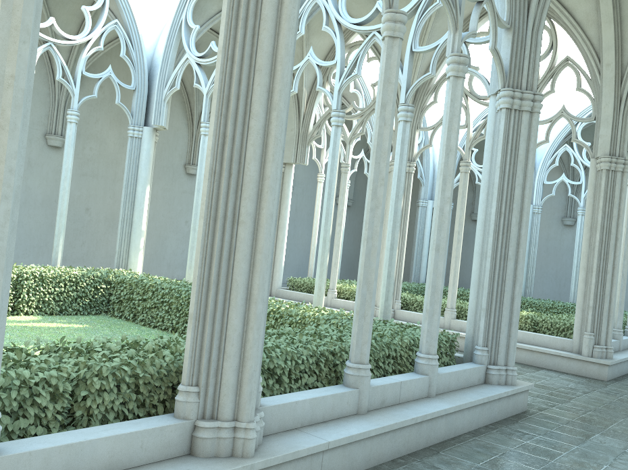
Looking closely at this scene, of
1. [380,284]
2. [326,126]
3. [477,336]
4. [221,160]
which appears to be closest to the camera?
[221,160]

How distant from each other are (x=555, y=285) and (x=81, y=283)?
1902 cm

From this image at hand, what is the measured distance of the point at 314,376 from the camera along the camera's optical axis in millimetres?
5591

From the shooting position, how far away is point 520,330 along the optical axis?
12.2 meters

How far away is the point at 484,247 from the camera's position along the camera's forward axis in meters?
7.73

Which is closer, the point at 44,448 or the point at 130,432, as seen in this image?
the point at 44,448

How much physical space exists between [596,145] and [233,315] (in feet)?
31.8

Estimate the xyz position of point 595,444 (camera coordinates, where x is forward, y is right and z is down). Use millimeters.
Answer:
(6565, 3073, 2290)

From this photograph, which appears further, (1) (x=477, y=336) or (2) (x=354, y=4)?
(2) (x=354, y=4)

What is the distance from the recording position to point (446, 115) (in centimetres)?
651

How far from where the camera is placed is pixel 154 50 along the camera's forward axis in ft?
45.2

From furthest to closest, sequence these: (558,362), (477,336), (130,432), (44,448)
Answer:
(558,362) → (477,336) → (130,432) → (44,448)

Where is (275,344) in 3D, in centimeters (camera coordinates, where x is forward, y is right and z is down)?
(546, -35, 100)

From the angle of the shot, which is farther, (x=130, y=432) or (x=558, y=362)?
(x=558, y=362)

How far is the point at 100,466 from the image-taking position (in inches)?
136

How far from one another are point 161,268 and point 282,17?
1569 cm

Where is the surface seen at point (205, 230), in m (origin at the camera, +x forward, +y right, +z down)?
(4.02, -0.73, -0.03)

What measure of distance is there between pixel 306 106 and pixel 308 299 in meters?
5.23

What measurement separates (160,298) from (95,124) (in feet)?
27.3

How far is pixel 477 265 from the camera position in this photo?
7852mm

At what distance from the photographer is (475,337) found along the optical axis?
7.64 meters

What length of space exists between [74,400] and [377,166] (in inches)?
125

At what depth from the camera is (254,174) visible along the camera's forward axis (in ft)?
13.3
